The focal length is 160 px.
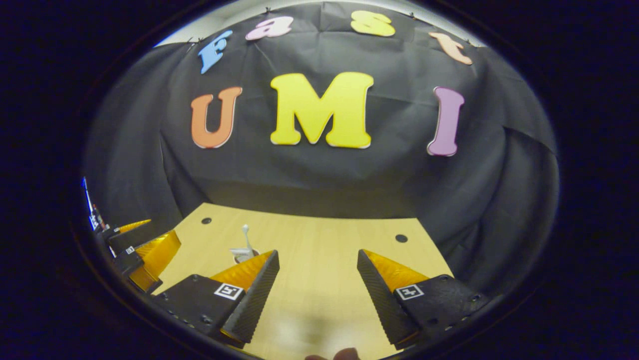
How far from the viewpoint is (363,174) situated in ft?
1.808

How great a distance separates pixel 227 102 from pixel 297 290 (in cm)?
80.0

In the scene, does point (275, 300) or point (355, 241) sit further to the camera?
point (355, 241)

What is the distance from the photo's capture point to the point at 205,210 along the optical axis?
65.9 centimetres

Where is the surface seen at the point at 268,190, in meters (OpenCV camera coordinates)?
(-0.213, 0.027, 0.624)

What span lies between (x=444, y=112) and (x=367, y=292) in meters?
0.715

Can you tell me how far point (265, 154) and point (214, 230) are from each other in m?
0.417

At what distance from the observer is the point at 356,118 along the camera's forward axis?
483 mm

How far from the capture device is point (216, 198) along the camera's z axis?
693 millimetres

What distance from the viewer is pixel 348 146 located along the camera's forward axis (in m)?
0.525

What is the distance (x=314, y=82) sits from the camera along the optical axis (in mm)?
453

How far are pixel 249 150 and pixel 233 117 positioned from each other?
0.585ft

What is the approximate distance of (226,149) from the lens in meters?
0.574

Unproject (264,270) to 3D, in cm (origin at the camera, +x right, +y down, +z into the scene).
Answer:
(-4.3, 7.5, 10.1)

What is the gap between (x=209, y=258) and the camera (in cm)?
39.6

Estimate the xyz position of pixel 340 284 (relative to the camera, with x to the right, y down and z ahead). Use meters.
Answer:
(0.056, 0.320, 0.367)

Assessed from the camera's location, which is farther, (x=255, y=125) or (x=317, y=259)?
(x=255, y=125)

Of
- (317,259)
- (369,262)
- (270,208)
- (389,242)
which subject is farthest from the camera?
(270,208)

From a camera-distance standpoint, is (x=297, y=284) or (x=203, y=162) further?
(x=203, y=162)

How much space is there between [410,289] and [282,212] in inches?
25.90

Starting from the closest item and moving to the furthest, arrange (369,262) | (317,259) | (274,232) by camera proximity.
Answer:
(369,262) → (317,259) → (274,232)

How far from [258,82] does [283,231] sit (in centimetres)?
67.1

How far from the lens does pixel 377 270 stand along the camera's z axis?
0.337 feet
